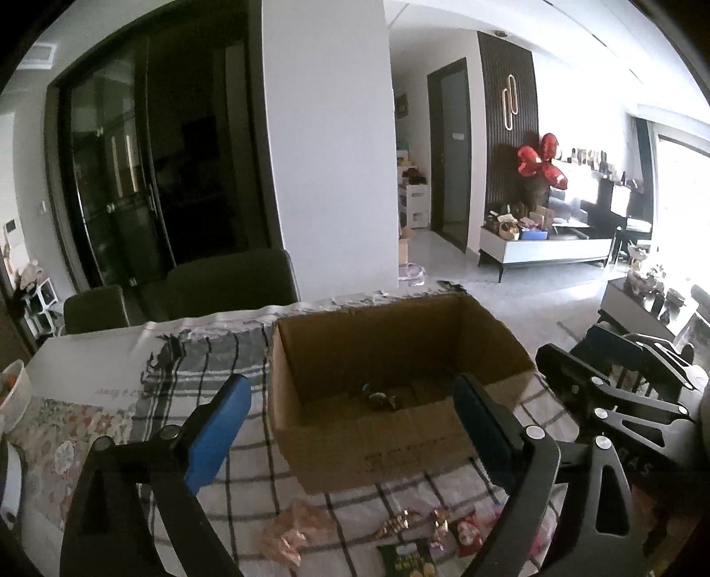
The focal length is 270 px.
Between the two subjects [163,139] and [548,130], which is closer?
[163,139]

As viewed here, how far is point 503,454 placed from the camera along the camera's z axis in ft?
0.215

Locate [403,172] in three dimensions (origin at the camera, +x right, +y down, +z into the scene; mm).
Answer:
(699, -1746, 3366)

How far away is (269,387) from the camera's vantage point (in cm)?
20.6

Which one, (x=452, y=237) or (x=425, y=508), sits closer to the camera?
(x=425, y=508)

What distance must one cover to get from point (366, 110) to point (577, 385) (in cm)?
132.5

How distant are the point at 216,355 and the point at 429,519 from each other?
0.445 m

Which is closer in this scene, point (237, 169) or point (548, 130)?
point (237, 169)

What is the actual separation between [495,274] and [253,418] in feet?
7.981

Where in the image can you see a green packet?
(404,559)

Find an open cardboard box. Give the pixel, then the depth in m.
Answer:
(390,444), 0.198 m

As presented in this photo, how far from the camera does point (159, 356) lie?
1.511 ft

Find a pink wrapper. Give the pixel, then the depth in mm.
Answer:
(293,532), 183 mm

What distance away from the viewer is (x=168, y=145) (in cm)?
104.7

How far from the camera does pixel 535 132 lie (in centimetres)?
177.4

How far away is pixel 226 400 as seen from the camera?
0.091 m

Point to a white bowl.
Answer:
(13, 390)

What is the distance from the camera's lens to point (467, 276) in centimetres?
223.9

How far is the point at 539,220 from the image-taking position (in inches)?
77.82

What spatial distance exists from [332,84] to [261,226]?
806 millimetres

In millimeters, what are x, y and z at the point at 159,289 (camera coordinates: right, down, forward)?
(-1193, -79, 1394)
